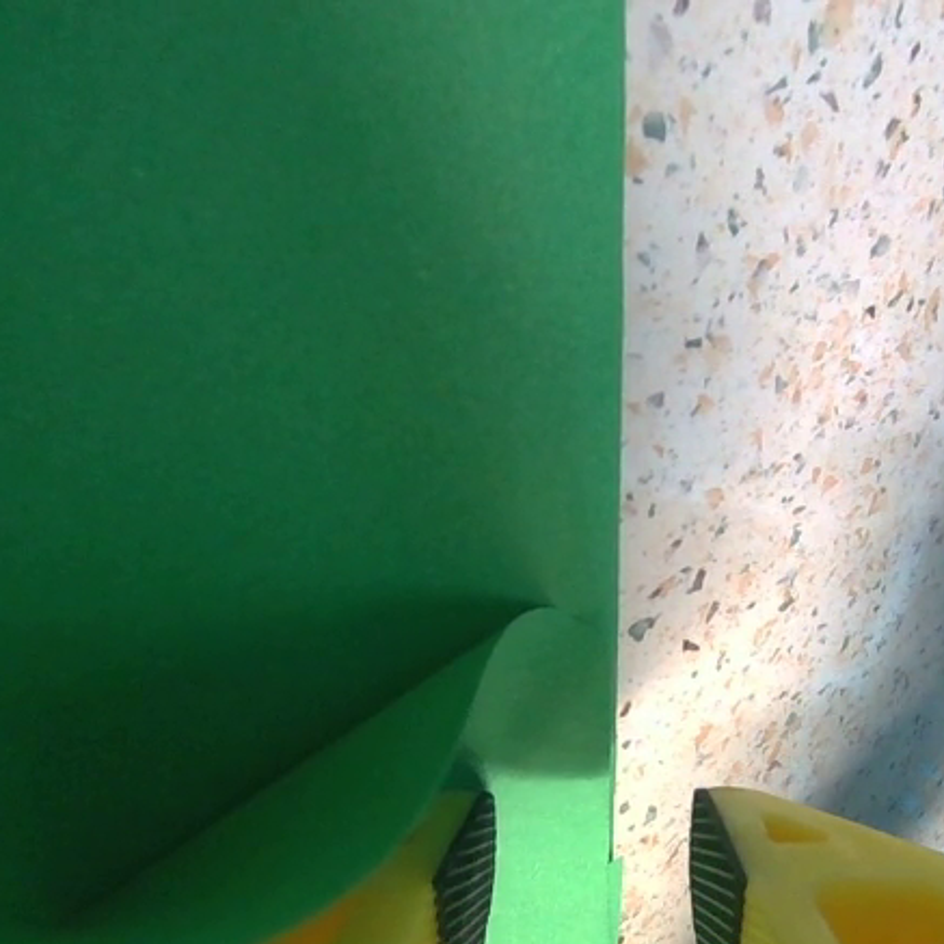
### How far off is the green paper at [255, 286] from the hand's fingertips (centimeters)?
6.6

